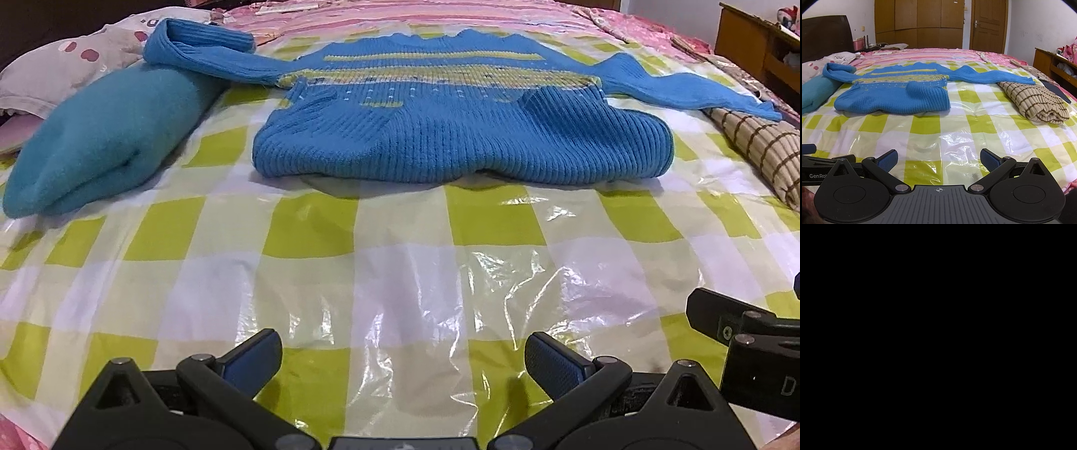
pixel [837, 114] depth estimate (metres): 0.265
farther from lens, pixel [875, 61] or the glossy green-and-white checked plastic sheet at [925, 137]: pixel [875, 61]
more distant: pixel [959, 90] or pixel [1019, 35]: pixel [1019, 35]
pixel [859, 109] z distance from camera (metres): 0.255
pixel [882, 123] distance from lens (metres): 0.241
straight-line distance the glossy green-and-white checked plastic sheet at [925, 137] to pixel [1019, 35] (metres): 3.008
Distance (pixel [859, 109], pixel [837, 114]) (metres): 0.092
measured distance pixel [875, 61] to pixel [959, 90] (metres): 0.818
